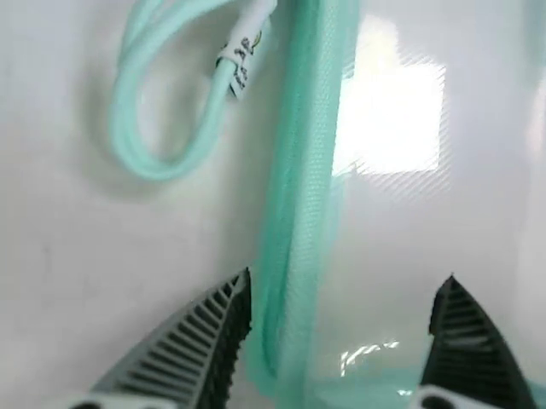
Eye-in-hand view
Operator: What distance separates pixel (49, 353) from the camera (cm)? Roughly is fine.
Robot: Its depth is about 13 centimetres.
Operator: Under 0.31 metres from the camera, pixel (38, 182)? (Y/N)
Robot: Y
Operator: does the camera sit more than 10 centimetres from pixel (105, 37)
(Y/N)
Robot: Y
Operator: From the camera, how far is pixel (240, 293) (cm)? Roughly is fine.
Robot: Maybe 11 centimetres.
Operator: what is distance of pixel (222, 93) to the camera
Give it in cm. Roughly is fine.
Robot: Its depth is about 14 centimetres.
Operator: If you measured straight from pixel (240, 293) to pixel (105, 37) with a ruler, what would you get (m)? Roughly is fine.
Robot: Looks like 0.10 metres.
